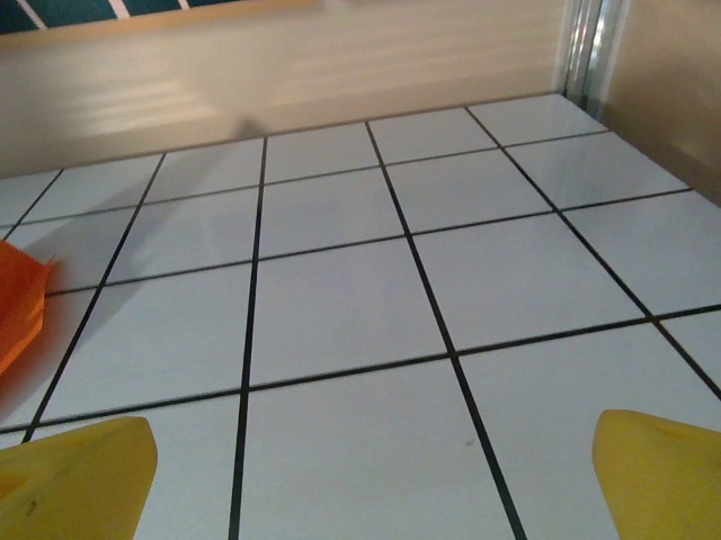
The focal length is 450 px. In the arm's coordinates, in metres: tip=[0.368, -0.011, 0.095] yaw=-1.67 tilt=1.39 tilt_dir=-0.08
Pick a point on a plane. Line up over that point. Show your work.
Plane: at (20, 304)
Going straight down, the gripper lands: below the picture
Error right in the picture: about -0.221 m
Error up in the picture: about 0.151 m
Picture right, in the arm's axes = (cos(yaw), sin(yaw)) = (cos(-1.67), sin(-1.67)) = (-0.099, -0.995)
Picture up, in the arm's axes = (-sin(yaw), cos(yaw)) = (0.995, -0.099)
Move = error right * picture right + error up * picture up = -0.221 * (-0.099, -0.995) + 0.151 * (0.995, -0.099) = (0.172, 0.205) m
Goal = tip + move = (0.368, -0.011) + (0.172, 0.205) = (0.540, 0.194) m
Distance to move = sqrt(0.172^2 + 0.205^2) = 0.268 m
Lined up before moving (within 0.02 m)? 0.268 >= 0.02, so no
